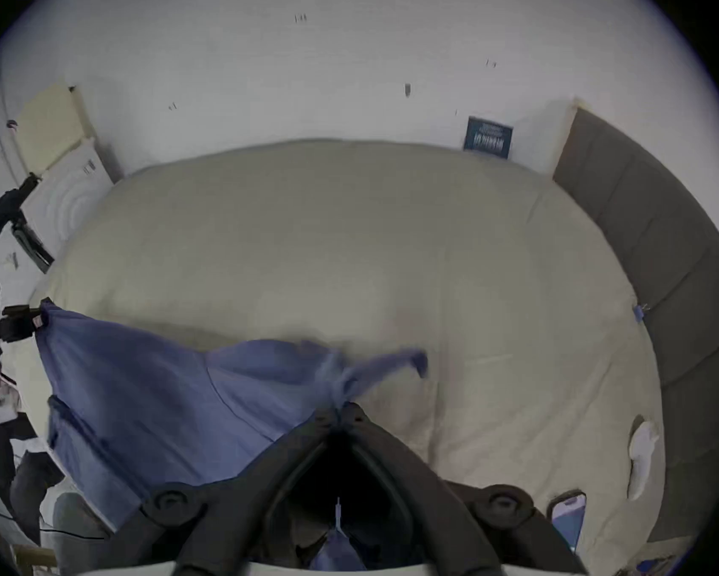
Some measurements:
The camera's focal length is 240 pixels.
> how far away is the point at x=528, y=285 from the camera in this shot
I'd say 34.0cm.
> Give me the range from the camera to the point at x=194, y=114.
69.2cm from the camera.
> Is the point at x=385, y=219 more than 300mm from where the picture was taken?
yes
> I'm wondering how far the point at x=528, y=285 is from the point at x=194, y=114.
Roughly 126.6cm in a straight line.
